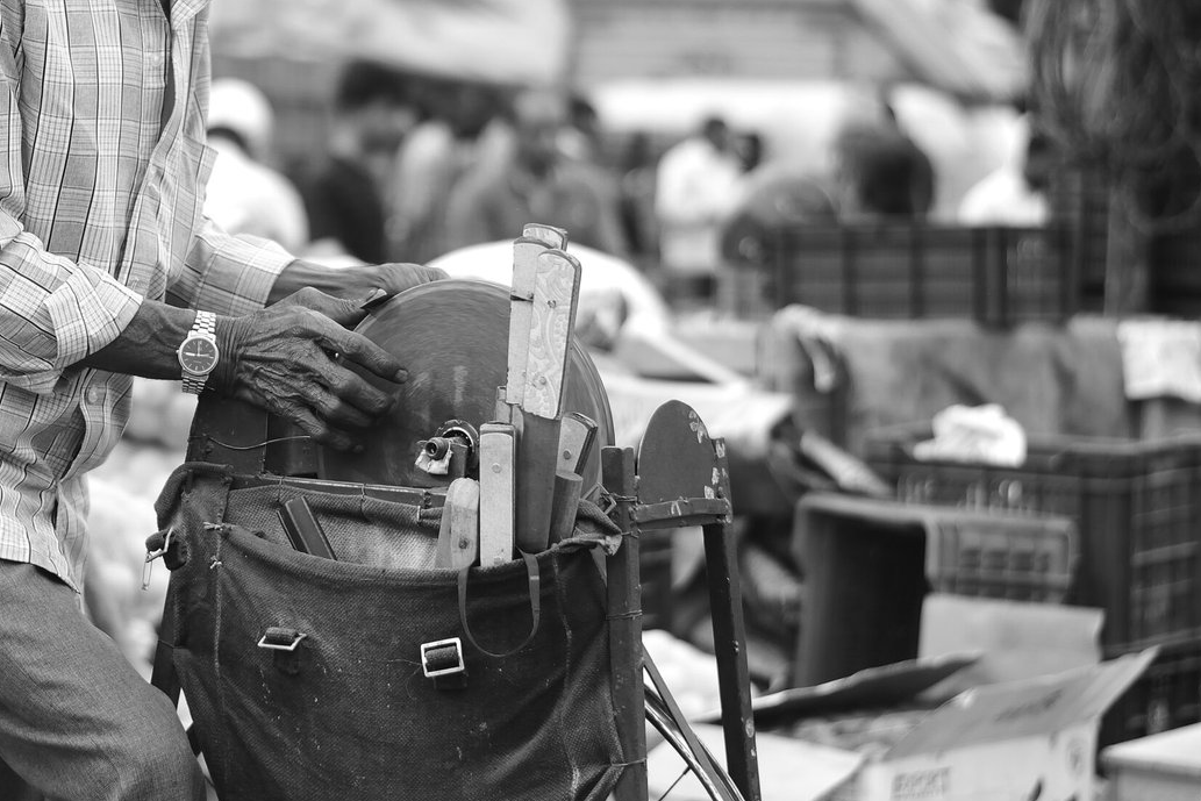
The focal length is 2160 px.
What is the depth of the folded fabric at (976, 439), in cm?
527.7
